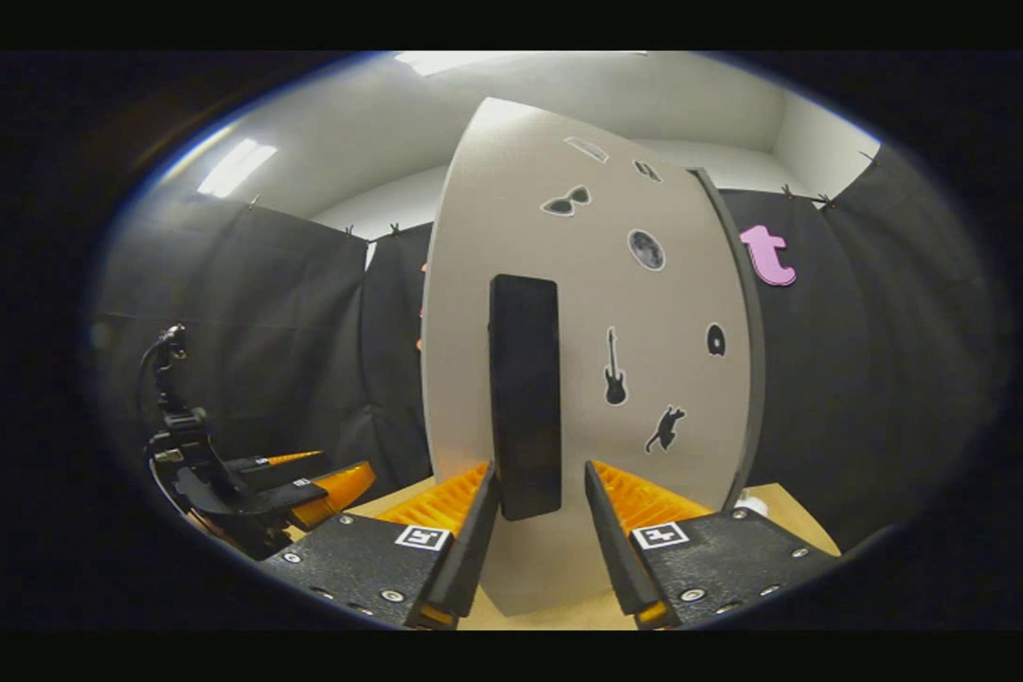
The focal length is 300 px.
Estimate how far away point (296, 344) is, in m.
0.889
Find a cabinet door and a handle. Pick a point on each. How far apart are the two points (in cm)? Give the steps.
Cabinet door: pixel (593, 313), depth ≈ 19.7 cm
Handle: pixel (526, 393), depth ≈ 15.0 cm
Gap across the image ≈ 6.8 cm
Depth gap = 19.7 - 15.0 = 4.7 cm
Distance = √(gap across the image² + depth gap²) = √(6.8² + 4.7²) = 8.3 cm
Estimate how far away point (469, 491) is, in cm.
11.5
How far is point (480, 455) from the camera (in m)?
0.149
